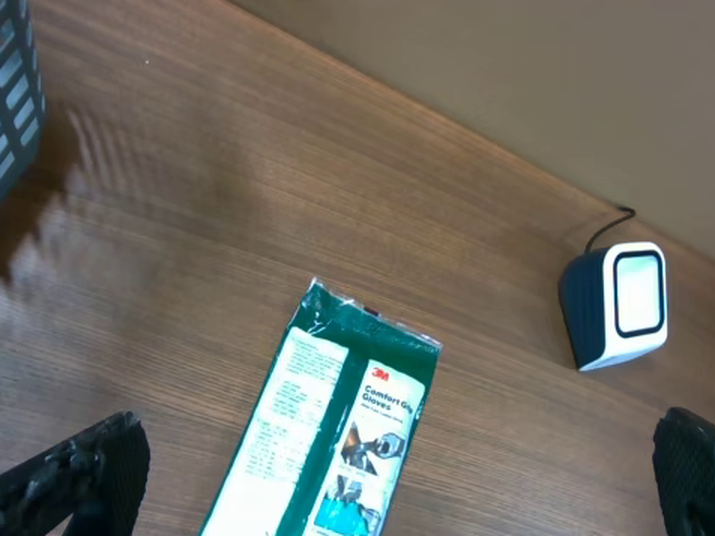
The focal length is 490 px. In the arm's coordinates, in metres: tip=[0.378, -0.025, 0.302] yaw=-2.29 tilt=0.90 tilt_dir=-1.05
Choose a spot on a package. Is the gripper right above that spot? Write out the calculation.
Package: pixel (308, 484)
Where the gripper would land: (240, 452)
Error right in the image: about 0.052 m
Error up in the image: about -0.022 m
Image right, in the arm's axes = (cos(yaw), sin(yaw)) = (cos(-2.29), sin(-2.29)) = (-0.659, -0.752)
Image up, in the arm's axes = (-sin(yaw), cos(yaw)) = (0.752, -0.659)
Move = error right * image right + error up * image up = 0.052 * (-0.659, -0.752) + (-0.022) * (0.752, -0.659) = (-0.051, -0.025) m
Goal = tip + move = (0.378, -0.025) + (-0.051, -0.025) = (0.327, -0.050) m
Distance to move = sqrt((-0.051)^2 + (-0.025)^2) = 0.057 m
Lined up (within 0.02 m)? 0.057 >= 0.02, so no
